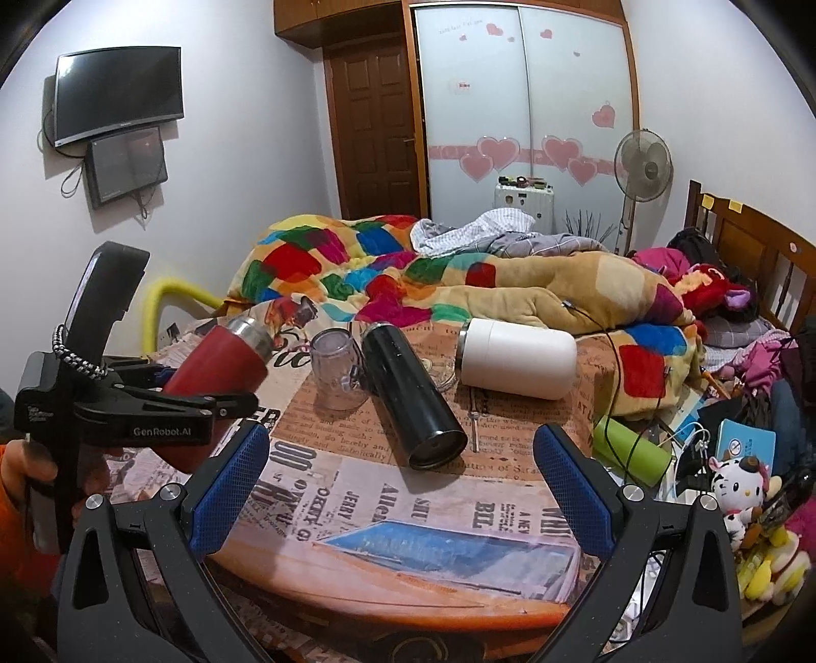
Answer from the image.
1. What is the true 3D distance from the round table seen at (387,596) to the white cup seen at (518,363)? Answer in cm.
27.2 centimetres
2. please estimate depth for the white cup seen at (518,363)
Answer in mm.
330 millimetres
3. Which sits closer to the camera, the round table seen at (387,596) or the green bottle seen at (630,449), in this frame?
The round table
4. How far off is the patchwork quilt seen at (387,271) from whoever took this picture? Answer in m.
0.878 metres
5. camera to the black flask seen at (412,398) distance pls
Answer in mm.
317 millimetres
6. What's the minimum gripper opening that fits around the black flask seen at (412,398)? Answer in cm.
5.8 centimetres
